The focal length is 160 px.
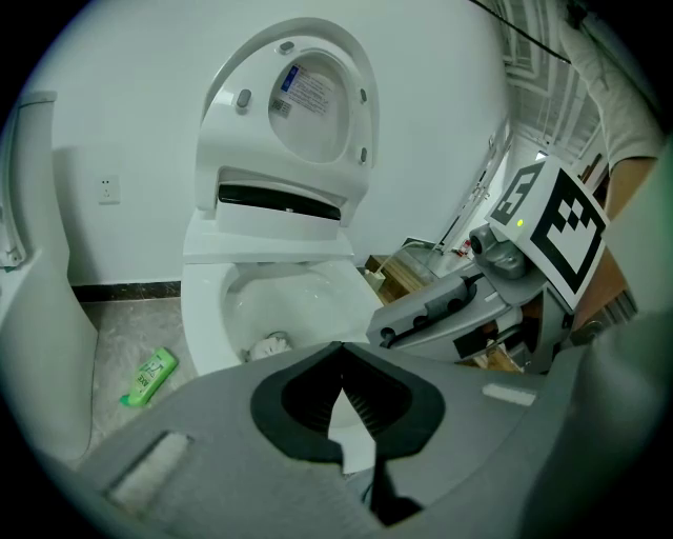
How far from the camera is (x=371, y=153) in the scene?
14.48 inches

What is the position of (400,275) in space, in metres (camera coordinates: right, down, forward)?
(0.418, 0.066, 1.026)

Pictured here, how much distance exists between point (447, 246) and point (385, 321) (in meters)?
2.322

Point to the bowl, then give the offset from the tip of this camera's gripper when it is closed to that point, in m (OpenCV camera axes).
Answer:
(205,317), offset (-0.184, 0.016, 0.060)

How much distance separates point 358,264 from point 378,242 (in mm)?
204

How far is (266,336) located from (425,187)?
3.943 feet

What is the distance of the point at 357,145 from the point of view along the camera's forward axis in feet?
1.095

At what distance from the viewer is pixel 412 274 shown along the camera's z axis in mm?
1149

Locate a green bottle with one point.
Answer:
(148, 378)

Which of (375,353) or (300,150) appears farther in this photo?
(300,150)

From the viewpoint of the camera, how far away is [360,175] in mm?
370

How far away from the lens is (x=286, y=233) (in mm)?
330

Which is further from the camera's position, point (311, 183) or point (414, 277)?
point (414, 277)

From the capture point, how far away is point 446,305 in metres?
0.106

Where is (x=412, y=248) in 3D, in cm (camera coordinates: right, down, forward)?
(69.4, -15.4, 139.0)

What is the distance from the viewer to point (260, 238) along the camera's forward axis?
0.981 feet

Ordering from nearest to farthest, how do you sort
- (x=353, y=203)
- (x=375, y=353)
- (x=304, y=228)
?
(x=375, y=353), (x=304, y=228), (x=353, y=203)

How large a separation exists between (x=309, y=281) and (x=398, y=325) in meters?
0.354

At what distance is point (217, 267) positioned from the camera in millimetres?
241
